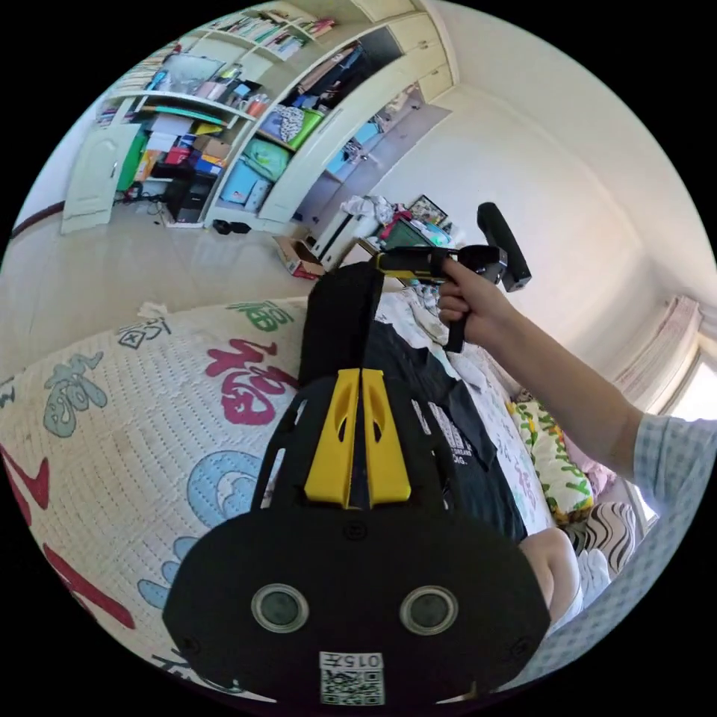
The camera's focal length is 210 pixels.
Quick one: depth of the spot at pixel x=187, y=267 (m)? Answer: 0.928 m
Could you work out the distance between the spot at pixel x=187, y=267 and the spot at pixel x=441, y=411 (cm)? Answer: 150.2 cm
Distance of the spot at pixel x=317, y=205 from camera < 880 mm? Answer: no
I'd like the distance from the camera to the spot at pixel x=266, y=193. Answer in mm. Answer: 1486 mm
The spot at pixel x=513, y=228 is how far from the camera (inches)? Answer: 61.6 in
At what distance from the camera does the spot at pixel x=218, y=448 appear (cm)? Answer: 16.8 cm
